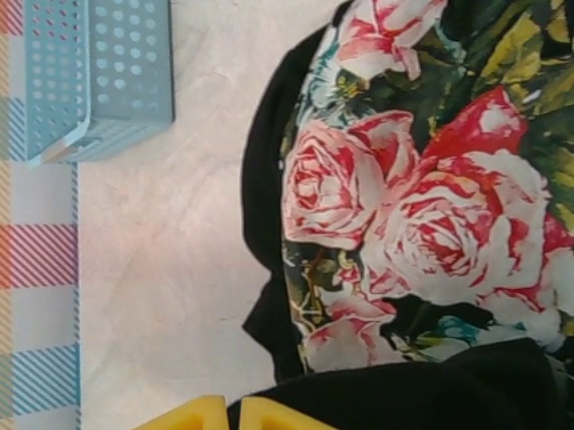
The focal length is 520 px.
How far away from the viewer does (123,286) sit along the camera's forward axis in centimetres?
55.7

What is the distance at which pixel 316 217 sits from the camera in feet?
0.831

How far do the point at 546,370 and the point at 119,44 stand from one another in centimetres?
38.8

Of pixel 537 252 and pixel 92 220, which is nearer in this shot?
pixel 537 252

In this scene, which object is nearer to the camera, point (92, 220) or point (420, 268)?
point (420, 268)

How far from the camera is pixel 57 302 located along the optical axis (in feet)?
2.312

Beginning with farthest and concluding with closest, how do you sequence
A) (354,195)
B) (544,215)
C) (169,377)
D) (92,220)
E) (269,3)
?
(92,220)
(169,377)
(269,3)
(354,195)
(544,215)

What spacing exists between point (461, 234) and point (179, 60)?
0.331m

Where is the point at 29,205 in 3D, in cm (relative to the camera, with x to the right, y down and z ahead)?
(-35.4, -1.3, 68.6)

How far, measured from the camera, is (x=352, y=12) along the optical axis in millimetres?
235

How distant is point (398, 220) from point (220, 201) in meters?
0.208

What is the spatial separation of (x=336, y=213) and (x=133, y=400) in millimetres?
394

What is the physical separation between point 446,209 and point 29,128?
49.9 cm

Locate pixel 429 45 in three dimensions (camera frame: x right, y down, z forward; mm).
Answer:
(58, -70, 227)

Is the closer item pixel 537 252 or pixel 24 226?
pixel 537 252

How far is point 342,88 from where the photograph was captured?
0.766ft

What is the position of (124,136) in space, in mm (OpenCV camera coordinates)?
(-155, -75, 487)

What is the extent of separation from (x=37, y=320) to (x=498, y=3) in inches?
26.45

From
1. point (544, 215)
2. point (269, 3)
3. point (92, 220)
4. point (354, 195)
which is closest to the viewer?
point (544, 215)

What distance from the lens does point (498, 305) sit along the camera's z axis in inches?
8.40

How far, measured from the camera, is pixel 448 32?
22.5cm

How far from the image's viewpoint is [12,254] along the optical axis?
668 mm

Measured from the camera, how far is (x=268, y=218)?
29.6 centimetres
